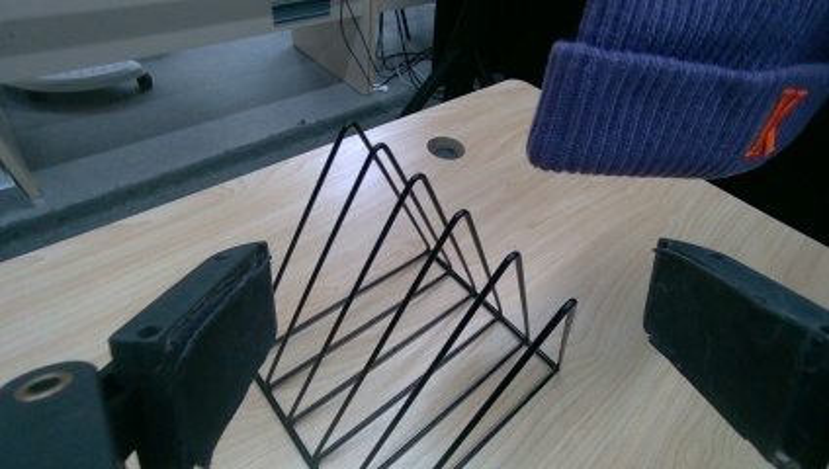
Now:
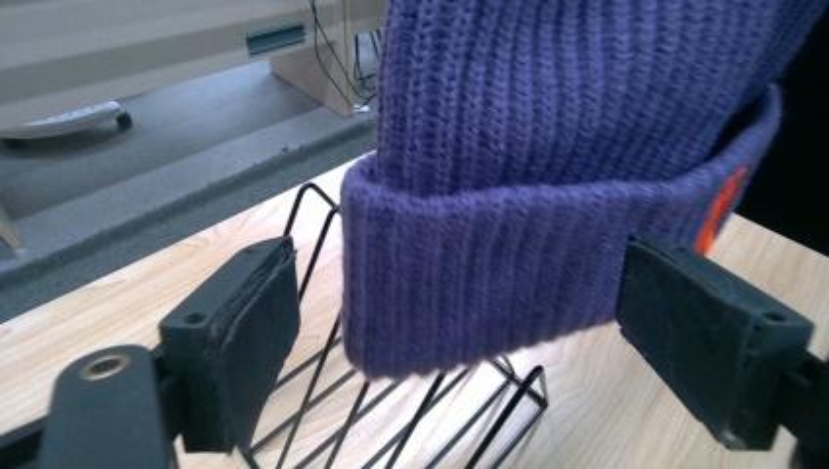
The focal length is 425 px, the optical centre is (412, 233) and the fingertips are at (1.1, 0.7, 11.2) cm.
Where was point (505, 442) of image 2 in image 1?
[515, 400]
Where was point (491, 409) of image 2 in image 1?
[501, 369]
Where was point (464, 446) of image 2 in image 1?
[472, 402]
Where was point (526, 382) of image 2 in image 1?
[534, 344]
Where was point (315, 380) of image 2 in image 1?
[337, 326]
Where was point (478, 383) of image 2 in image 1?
[490, 344]
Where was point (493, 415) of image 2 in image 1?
[501, 375]
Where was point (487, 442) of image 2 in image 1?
[493, 400]
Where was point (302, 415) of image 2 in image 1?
[322, 357]
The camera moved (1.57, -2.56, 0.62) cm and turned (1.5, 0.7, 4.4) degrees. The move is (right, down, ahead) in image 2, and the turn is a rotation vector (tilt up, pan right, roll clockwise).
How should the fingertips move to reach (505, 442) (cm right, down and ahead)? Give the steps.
Match in image 1: (515, 400)
Lens distortion: small
With the camera's turn undone = (515, 400) rotated by (-1.5, -0.7, -4.4) degrees = (524, 404)
Shift in y = 404 − 442 = -38 px
Pixels from centre = 404 − 233 = 171 px
Depth = (focal length × move down − pixels from centre × move ahead) / shift = (425 × (-2.56) − 171 × 0.62) / (-38) = (-1088 − 106.02) / (-38) = -1194.02 / (-38) = 31.4 cm
Right of the camera ≈ 6.9 cm
Down from the camera ≈ 15.6 cm
Offset = (right, down, depth) − fingertips = (6.9, 15.6, 31.4) − (1.1, 0.7, 11.2) = (5.8, 14.9, 20.2) cm
Between the fingers? no
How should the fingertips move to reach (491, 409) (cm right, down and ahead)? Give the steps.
Match in image 1: (501, 369)
Lens distortion: small
With the camera's turn undone = (501, 369) rotated by (-1.5, -0.7, -4.4) degrees = (507, 374)
Shift in y = 374 − 409 = -35 px
Pixels from centre = 374 − 233 = 141 px
Depth = (focal length × move down − pixels from centre × move ahead) / shift = (425 × (-2.56) − 141 × 0.62) / (-35) = (-1088 − 87.42) / (-35) = -1175.42 / (-35) = 33.6 cm
Right of the camera = (x − centre x) × depth / focal length = (491 − 412) × 33.6 / 425 = 6.2 cm
Down from the camera = (y − centre y) × depth / focal length = (409 − 233) × 33.6 / 425 = 13.9 cm
Offset = (right, down, depth) − fingertips = (6.2, 13.9, 33.6) − (1.1, 0.7, 11.2) = (5.1, 13.2, 22.4) cm
Between the fingers? no
